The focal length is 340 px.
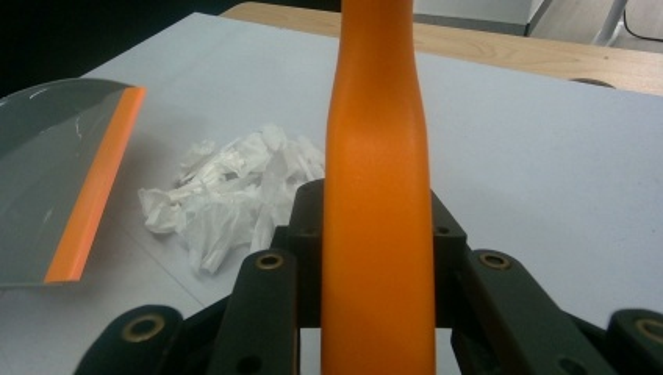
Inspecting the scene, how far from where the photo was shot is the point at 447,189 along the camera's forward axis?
22.4 centimetres

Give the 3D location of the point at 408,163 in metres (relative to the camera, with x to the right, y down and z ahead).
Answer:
(0.017, -0.005, 0.073)

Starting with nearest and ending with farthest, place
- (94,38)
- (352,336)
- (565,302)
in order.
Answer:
(352,336) → (565,302) → (94,38)

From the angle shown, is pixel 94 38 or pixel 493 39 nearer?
pixel 493 39

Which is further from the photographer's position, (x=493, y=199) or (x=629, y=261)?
(x=493, y=199)

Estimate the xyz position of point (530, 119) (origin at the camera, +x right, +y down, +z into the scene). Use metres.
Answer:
(0.150, -0.051, 0.253)

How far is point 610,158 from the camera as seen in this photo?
8.55 inches

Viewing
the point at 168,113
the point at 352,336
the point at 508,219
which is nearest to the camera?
the point at 352,336

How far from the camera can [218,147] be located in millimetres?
296

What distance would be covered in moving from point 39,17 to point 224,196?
441 mm

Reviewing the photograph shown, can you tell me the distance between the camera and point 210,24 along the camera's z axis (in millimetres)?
486

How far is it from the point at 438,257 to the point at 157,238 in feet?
0.717

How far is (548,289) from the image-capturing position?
171 millimetres

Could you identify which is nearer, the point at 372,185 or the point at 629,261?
the point at 372,185

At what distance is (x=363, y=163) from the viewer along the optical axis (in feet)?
0.242

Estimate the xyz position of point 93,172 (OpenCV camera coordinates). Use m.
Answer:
(-0.155, -0.009, 0.220)

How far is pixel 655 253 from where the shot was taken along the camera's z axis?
173 mm

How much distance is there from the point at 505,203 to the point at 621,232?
0.058 meters

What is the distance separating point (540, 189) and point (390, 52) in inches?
7.06

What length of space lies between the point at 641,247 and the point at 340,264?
19.4 centimetres

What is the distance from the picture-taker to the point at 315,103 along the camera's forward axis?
31.4 cm

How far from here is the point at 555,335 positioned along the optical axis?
0.170 ft

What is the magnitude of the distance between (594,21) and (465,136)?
1737 mm
